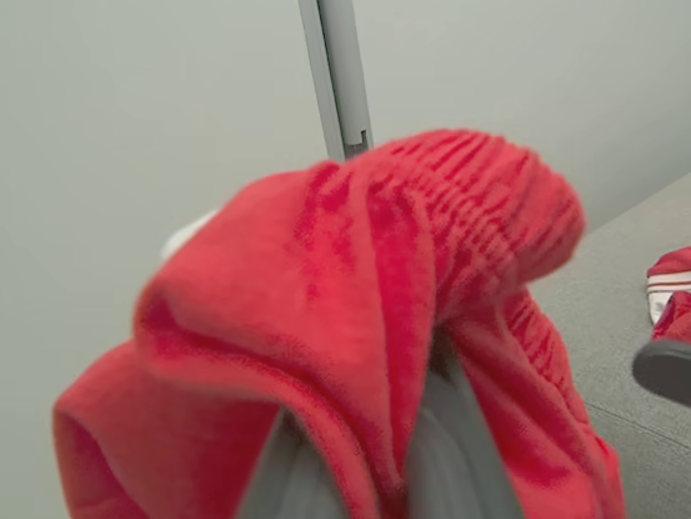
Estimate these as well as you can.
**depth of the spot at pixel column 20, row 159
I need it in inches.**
22.1 inches

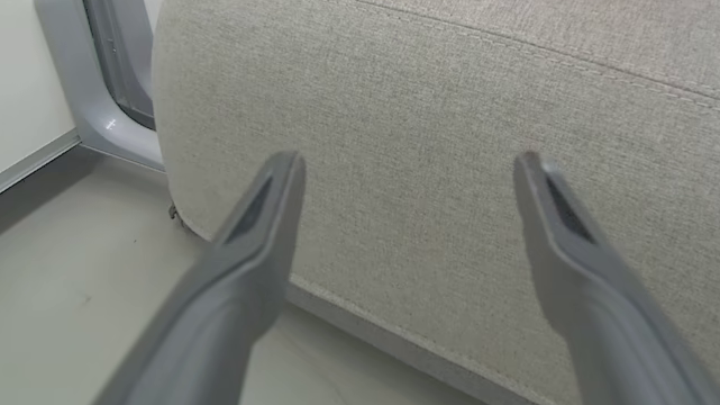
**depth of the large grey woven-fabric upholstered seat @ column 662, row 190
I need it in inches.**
9.2 inches

